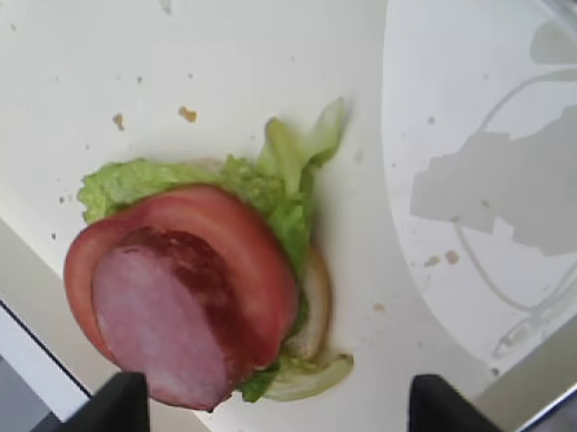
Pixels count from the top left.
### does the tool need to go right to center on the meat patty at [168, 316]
No.

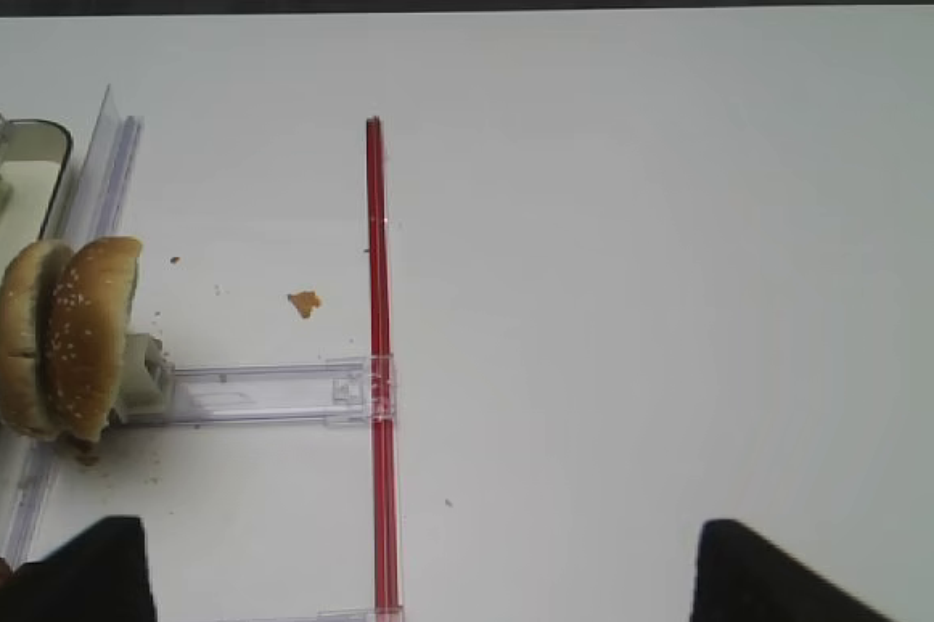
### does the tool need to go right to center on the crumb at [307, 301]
No.

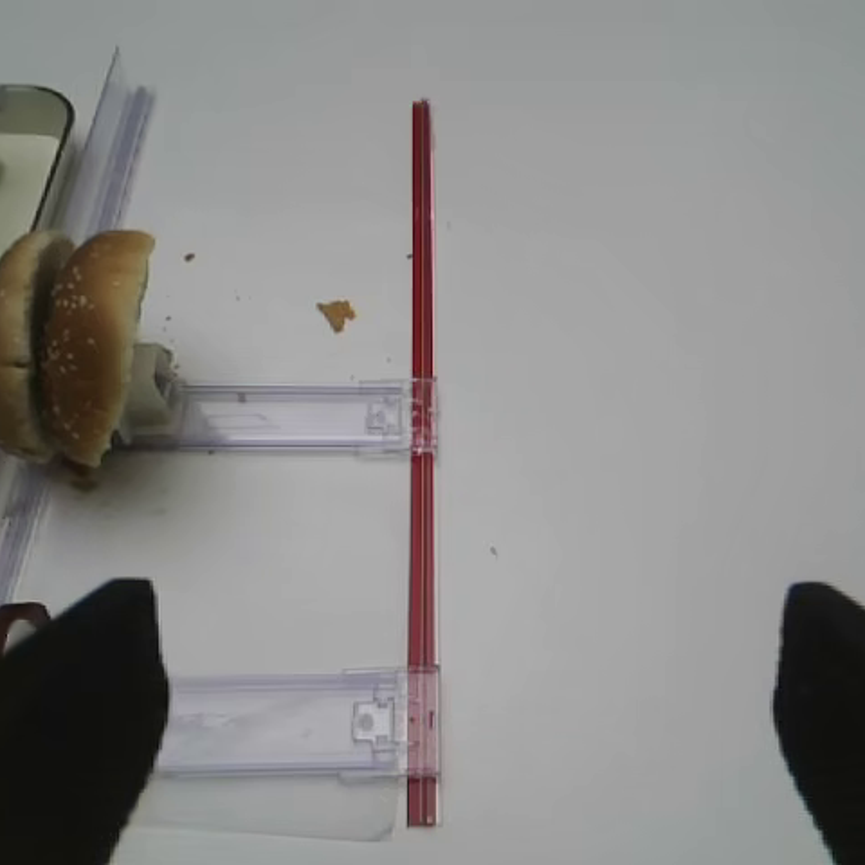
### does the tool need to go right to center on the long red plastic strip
No.

